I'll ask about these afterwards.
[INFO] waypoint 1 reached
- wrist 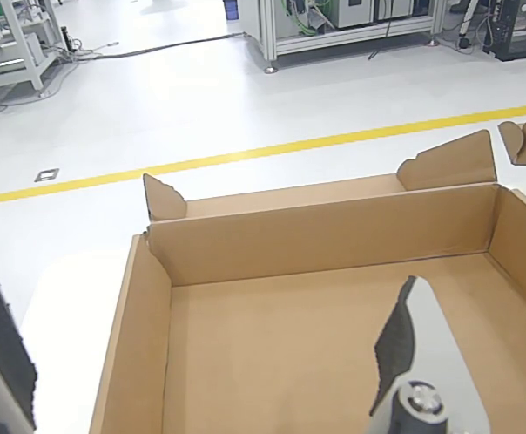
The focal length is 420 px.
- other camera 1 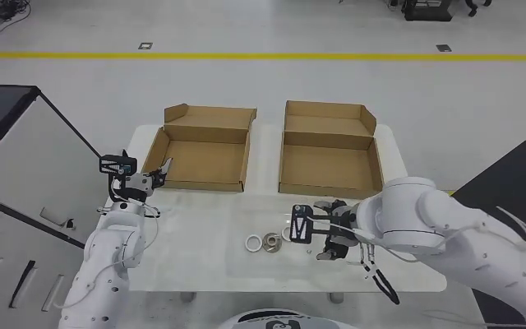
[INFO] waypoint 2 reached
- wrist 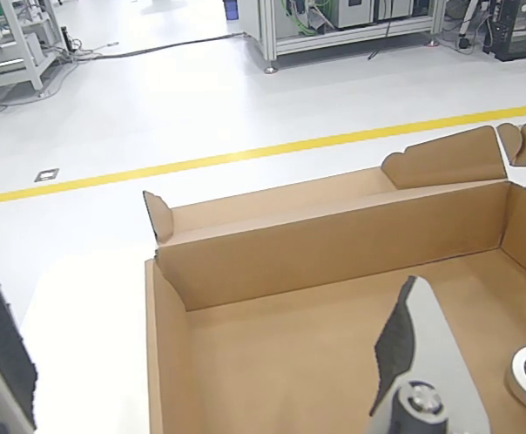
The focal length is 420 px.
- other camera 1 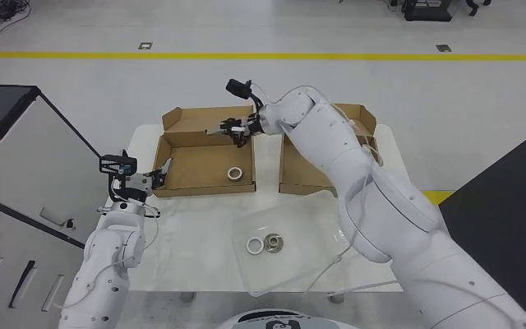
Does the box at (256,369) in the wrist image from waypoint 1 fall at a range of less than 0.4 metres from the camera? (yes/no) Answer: yes
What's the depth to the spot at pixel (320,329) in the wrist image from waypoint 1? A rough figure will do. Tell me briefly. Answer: Somewhere near 0.3 metres.
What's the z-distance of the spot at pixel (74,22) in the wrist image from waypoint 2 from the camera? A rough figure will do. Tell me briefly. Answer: 4.7 metres from the camera.
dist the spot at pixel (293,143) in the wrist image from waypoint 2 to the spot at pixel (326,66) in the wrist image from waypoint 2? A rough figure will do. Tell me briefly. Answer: I'd say 1.1 metres.
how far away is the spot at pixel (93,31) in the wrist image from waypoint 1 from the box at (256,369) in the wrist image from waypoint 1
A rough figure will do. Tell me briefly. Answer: 4.9 metres or so.
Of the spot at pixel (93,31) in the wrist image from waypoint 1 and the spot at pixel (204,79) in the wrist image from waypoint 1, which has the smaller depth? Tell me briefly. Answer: Going with the spot at pixel (204,79) in the wrist image from waypoint 1.
